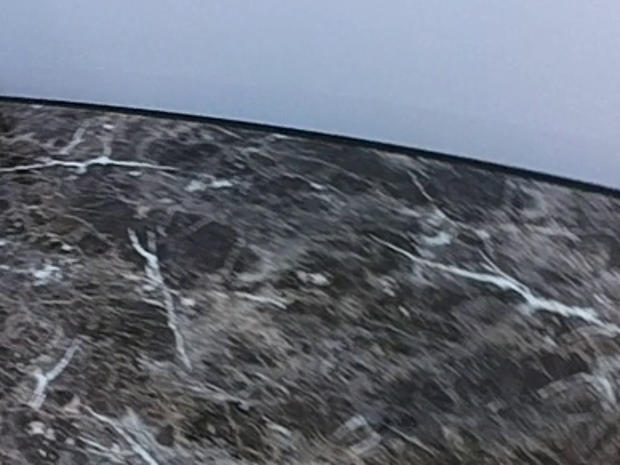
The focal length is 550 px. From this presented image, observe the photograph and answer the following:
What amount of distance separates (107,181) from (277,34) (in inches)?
9.21

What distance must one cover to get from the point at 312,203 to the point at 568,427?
0.955ft

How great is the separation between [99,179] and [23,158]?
0.477 feet

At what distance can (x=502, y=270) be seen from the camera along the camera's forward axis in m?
0.42

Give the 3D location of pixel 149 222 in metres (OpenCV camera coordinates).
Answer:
(-0.154, -0.010, 0.509)

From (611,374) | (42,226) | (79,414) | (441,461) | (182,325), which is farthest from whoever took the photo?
(42,226)

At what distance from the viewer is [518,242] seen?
0.44 metres

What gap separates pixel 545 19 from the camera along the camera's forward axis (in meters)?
0.41

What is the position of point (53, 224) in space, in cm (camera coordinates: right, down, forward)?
(-26.5, -0.9, 52.4)

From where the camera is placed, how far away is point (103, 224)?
514 millimetres

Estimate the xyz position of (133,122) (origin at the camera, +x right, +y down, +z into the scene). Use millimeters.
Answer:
(-215, -133, 634)

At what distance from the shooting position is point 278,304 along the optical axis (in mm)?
427

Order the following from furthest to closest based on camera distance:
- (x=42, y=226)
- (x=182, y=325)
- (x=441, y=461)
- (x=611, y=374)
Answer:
1. (x=42, y=226)
2. (x=182, y=325)
3. (x=611, y=374)
4. (x=441, y=461)

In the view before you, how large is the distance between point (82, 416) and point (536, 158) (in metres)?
0.47

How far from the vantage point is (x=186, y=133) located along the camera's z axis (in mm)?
602

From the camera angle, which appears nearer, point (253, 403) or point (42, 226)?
point (253, 403)

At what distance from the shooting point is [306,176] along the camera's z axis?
1.729ft

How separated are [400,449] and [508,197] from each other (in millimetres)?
259

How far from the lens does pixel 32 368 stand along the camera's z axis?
40.8cm

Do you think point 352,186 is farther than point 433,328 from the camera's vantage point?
Yes

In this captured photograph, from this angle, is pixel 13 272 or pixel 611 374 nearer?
pixel 611 374

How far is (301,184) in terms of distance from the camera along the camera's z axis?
1.708 feet

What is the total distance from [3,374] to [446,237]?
39.7 cm
